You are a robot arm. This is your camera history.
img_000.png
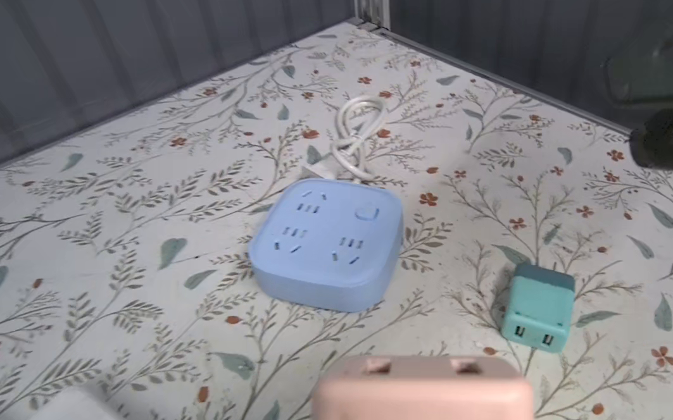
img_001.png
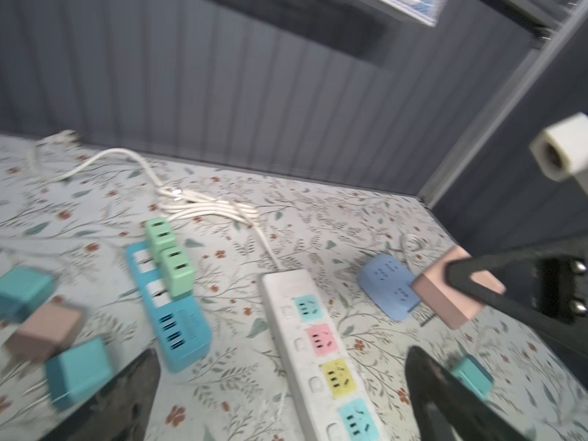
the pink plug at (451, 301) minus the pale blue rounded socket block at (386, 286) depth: -0.238 metres
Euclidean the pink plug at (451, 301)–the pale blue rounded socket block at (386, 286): 0.246 metres
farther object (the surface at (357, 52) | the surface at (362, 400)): The surface at (357, 52)
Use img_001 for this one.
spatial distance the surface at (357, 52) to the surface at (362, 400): 0.564 metres
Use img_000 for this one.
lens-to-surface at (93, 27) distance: 0.509 metres
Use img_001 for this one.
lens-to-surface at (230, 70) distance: 0.480 metres
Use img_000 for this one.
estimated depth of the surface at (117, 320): 0.318 metres
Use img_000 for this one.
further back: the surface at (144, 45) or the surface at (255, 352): The surface at (144, 45)
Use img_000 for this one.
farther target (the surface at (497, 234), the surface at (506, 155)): The surface at (506, 155)
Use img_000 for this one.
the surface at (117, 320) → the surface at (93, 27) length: 0.320 metres
